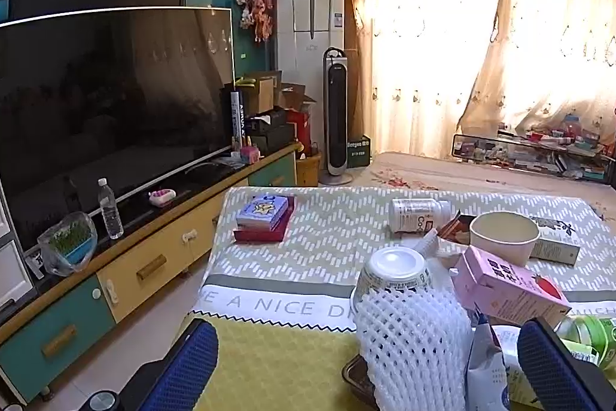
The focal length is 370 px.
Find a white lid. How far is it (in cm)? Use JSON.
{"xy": [393, 264], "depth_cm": 35.4}
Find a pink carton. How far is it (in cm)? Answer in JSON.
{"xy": [506, 291], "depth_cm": 30.0}
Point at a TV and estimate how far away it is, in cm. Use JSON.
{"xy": [114, 94], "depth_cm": 123.2}
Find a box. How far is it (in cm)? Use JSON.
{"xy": [360, 148], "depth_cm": 276.4}
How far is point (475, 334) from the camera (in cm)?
25.4
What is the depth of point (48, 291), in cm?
82.2
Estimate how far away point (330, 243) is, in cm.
48.4
